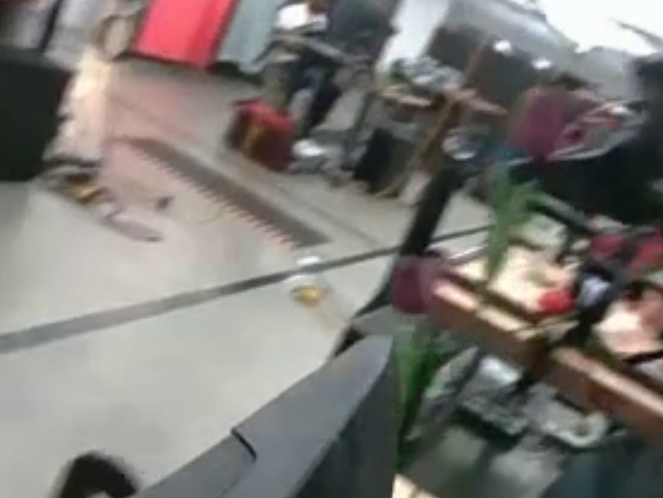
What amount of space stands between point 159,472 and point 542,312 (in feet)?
3.723

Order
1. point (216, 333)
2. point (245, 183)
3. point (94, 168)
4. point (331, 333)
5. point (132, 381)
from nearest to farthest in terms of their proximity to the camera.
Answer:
1. point (132, 381)
2. point (216, 333)
3. point (331, 333)
4. point (94, 168)
5. point (245, 183)

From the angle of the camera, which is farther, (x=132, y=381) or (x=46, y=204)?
(x=46, y=204)

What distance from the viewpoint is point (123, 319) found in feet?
9.801

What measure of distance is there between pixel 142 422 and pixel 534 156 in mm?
2129

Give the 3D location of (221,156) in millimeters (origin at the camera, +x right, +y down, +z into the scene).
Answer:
(-730, -638, 5584)

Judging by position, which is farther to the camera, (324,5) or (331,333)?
(324,5)

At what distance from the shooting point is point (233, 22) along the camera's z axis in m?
5.746

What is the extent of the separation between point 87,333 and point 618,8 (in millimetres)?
3984

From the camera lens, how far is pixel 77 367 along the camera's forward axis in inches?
101.85

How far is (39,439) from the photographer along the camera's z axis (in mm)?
2199

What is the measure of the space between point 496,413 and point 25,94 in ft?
7.923

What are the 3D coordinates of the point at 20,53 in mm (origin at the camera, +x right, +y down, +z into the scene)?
(-1298, -833, 3574)

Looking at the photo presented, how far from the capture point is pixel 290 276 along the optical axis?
403.6cm

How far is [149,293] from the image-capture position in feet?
10.754

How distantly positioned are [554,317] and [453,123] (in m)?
3.922

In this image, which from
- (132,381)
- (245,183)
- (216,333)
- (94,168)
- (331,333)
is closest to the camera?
(132,381)

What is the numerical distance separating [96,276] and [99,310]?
310mm

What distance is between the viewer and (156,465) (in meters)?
2.254

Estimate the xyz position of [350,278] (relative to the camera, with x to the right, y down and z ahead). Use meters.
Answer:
(0.121, 0.164, 4.320)

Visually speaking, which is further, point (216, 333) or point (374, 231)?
point (374, 231)

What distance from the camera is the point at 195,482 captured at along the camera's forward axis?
6.8cm

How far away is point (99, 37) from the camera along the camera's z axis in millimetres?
4598
